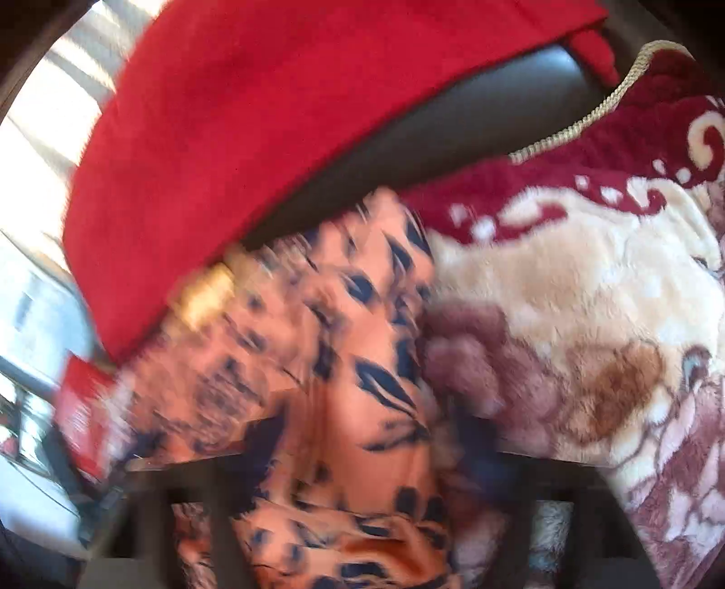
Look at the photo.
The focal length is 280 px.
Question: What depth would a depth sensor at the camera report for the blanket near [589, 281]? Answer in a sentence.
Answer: That's 14.2 cm.

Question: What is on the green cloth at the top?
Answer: That cloth is red, and looks plain.

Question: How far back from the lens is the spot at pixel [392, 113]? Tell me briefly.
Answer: Looks like 24.1 cm.

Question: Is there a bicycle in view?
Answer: No, there is no bicycle in view.

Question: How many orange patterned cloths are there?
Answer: Just one.

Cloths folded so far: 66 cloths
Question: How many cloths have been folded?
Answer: So far, 66 cloths have been folded.

